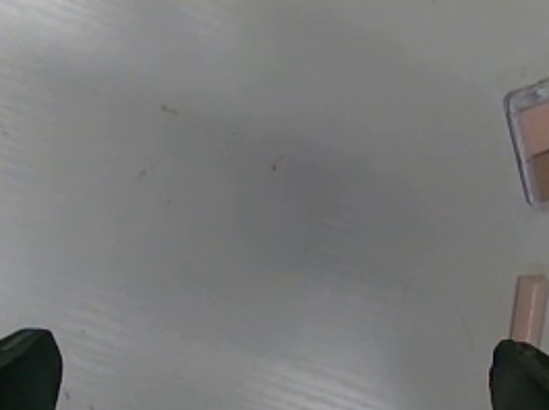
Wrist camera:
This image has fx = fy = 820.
Looking through the camera, the spot at pixel <336, 156> is about 32.2 centimetres away.
The estimated depth of the spot at pixel <222, 359> from the camera is 33.8 centimetres.
The z-distance from the camera to the spot at pixel <423, 85> is 32.0 centimetres.
The vector from the spot at pixel <367, 400> to the spot at pixel <423, 85> has a length of 13.8 centimetres.
The estimated depth of the spot at pixel <521, 280> from the camera is 35.0 centimetres.
